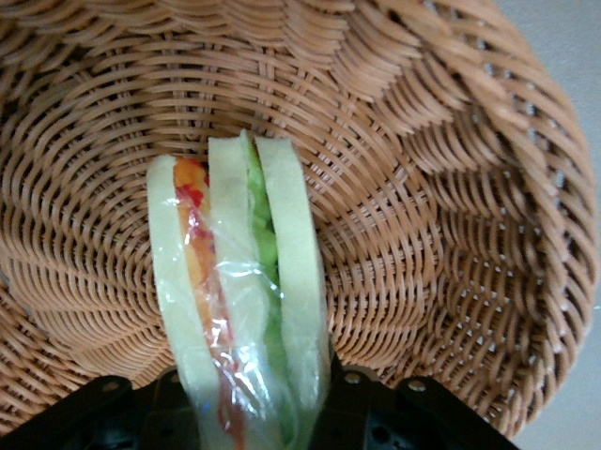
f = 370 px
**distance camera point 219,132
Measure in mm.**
Around 139 mm.

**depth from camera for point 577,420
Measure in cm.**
Estimated at 24.5 cm.

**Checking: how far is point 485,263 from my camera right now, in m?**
It's about 0.145 m away.

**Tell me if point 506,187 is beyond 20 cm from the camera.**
no

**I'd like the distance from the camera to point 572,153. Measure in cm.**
9.7 cm, roughly.

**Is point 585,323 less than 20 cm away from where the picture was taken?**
yes

